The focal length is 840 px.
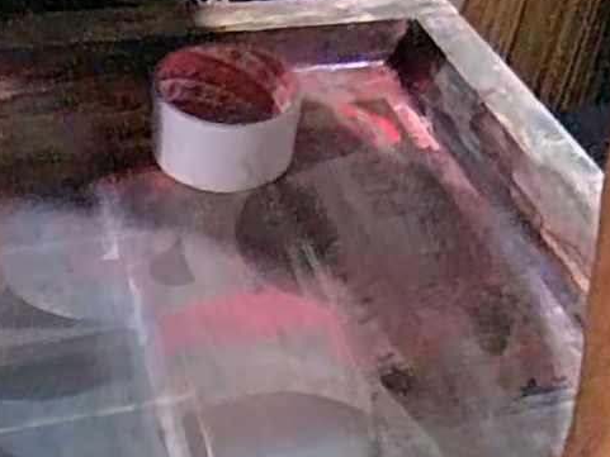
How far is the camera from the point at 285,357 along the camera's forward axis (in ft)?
1.254

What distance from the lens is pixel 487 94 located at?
500 mm

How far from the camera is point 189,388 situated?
361 millimetres

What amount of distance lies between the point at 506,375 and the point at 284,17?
0.264 meters

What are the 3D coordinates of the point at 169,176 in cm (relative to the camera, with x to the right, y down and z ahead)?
(-7.4, -2.8, 45.7)

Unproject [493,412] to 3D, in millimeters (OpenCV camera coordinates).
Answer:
(82, 80, 378)

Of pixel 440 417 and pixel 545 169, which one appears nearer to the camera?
pixel 440 417

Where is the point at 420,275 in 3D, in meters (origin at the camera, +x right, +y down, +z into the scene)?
(0.058, 0.023, 0.427)

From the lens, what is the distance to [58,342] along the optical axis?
1.216 feet

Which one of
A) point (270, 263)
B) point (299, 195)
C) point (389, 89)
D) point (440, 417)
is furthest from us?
point (389, 89)

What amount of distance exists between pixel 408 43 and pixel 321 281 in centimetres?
21.5

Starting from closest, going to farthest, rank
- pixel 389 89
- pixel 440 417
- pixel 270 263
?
pixel 440 417 < pixel 270 263 < pixel 389 89

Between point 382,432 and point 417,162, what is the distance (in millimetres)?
190

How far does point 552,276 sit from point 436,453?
13.0 centimetres

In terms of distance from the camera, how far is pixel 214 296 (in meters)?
0.399

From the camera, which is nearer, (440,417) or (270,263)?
(440,417)

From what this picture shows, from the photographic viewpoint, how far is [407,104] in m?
0.538

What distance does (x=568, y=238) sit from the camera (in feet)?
1.440

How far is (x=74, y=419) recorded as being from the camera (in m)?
0.345

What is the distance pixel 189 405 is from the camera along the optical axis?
356mm

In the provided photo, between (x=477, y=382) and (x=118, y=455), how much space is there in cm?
16.2

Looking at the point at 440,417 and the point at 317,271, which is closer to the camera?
the point at 440,417

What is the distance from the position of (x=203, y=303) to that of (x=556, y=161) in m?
0.205
